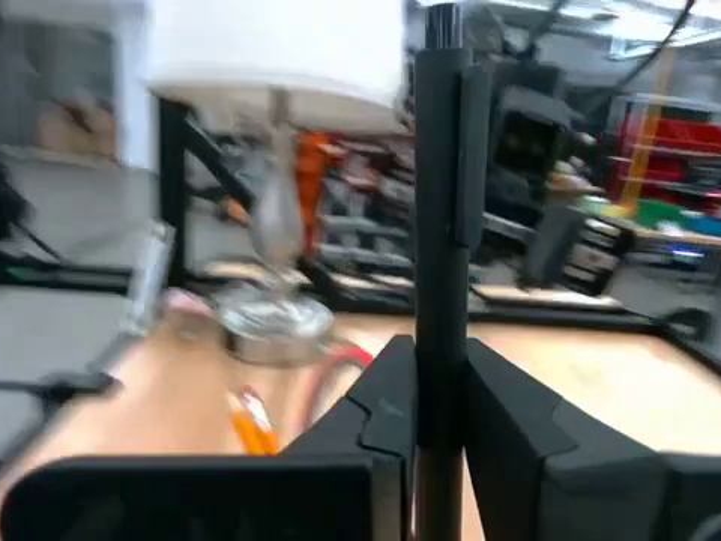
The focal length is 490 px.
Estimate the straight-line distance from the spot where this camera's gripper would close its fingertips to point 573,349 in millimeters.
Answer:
595

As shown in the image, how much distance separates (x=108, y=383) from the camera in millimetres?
458

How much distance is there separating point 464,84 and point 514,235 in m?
0.261

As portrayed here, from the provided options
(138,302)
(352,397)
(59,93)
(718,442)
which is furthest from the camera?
(59,93)

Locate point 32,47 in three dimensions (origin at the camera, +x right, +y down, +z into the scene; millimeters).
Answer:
(-2991, -2039, 4591)

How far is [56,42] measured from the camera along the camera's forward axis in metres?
4.567

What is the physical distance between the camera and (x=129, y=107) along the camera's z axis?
15.400ft

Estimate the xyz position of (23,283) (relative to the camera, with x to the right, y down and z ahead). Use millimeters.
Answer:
(-444, 17, 663)

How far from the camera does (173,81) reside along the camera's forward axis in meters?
0.400

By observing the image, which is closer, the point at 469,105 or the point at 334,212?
the point at 469,105

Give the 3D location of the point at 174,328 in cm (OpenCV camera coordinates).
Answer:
(-21.2, 6.7, 57.1)

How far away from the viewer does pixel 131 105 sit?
4.692 m

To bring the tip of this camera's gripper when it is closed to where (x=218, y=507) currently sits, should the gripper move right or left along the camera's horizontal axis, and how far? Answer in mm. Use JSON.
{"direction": "left", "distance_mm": 27}

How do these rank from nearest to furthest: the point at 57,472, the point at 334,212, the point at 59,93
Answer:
the point at 57,472, the point at 334,212, the point at 59,93

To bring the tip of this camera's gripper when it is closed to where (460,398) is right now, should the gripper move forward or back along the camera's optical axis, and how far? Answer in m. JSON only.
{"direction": "back", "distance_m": 0.018}

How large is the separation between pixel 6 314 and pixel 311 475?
302.5cm

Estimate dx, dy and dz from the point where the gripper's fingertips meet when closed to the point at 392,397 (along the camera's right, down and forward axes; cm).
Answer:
(-1.2, 0.0, -3.4)

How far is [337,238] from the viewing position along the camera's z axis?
7.747ft

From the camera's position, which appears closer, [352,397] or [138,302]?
[352,397]

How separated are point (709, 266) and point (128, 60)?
5.345 meters

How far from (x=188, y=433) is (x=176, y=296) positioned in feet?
0.672

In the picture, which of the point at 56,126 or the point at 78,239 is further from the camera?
the point at 56,126

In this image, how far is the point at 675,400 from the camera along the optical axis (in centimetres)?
52.3

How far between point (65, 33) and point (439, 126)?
5618mm

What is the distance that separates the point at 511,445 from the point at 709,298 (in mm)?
4351

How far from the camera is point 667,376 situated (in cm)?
57.9

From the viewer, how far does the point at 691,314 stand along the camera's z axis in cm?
71.4
